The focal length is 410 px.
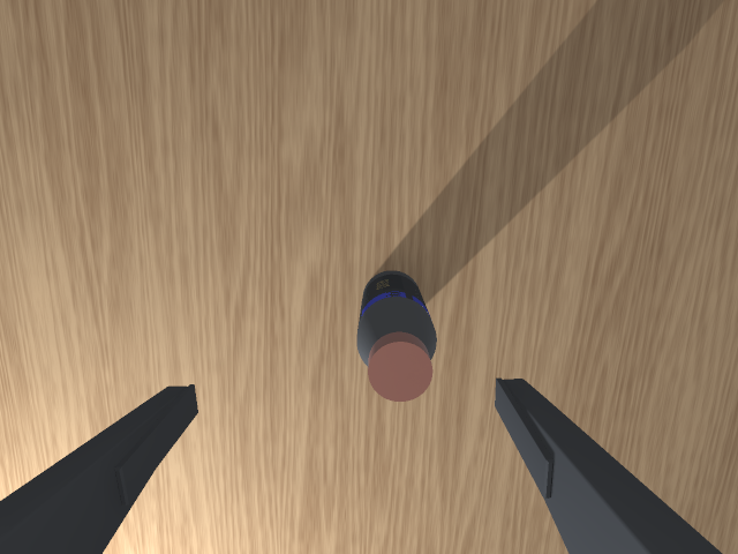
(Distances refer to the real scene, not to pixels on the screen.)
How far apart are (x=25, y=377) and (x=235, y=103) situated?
28.1 centimetres

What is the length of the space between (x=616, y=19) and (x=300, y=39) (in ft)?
0.689

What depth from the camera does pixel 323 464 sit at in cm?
34.9

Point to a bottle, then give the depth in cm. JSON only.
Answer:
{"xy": [396, 336], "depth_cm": 19.5}

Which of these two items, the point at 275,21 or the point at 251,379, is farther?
the point at 251,379

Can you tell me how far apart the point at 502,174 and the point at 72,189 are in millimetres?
314

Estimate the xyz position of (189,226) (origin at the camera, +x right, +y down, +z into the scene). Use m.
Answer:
(-0.134, -0.037, 0.309)

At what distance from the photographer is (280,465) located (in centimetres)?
35.0

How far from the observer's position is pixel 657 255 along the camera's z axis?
30.5cm

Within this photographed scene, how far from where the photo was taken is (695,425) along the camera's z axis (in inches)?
13.14

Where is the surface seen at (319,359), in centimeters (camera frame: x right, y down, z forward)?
(-3.9, 6.6, 32.9)

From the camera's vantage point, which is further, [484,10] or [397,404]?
[397,404]

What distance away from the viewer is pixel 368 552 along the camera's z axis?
36.7 centimetres

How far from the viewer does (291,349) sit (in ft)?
1.075

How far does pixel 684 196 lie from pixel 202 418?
15.99 inches

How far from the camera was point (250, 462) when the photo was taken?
0.350m

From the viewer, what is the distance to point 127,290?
0.320 metres

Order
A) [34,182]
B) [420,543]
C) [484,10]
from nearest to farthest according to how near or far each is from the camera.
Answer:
[484,10], [34,182], [420,543]
